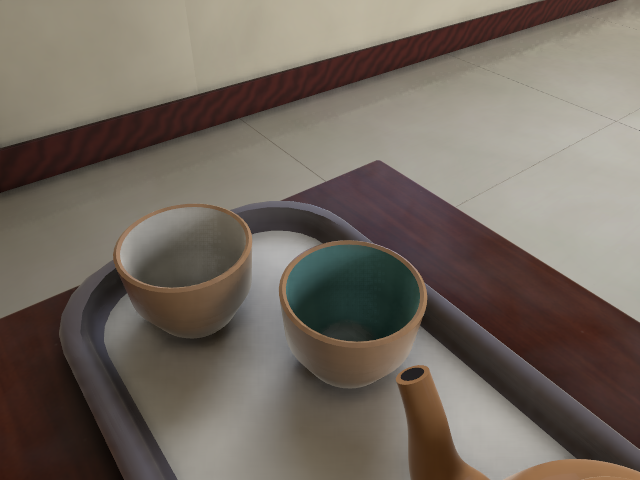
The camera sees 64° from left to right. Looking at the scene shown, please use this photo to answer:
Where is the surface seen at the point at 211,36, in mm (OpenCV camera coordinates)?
(-248, -464, 1157)

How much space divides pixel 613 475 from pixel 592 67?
1.798m

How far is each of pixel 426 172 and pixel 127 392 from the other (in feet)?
3.228

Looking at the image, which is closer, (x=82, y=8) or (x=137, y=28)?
(x=82, y=8)

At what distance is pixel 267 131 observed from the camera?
1262 millimetres

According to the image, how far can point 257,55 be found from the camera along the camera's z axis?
1258 millimetres

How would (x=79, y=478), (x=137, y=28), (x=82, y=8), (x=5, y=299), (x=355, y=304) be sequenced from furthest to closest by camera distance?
(x=137, y=28) > (x=82, y=8) > (x=5, y=299) > (x=355, y=304) > (x=79, y=478)

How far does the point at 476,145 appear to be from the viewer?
1.231 metres

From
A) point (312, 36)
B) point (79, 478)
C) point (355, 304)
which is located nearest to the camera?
point (79, 478)

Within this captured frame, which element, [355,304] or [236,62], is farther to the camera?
[236,62]

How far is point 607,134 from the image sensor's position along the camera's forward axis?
1287 mm

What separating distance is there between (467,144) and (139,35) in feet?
2.561

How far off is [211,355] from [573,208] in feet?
3.234

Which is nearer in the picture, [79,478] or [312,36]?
[79,478]

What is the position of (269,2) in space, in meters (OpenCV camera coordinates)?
(-0.120, -0.563, 1.202)

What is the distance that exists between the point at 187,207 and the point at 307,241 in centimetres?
8.3

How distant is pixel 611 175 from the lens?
114.0cm

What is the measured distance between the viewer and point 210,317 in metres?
0.234

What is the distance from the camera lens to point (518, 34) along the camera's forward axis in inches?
73.16

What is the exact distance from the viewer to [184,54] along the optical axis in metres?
1.140

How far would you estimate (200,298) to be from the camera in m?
0.222

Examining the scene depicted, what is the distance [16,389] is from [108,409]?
6.5 cm

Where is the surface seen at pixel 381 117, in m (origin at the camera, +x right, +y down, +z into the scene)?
(0.162, -0.322, 1.333)
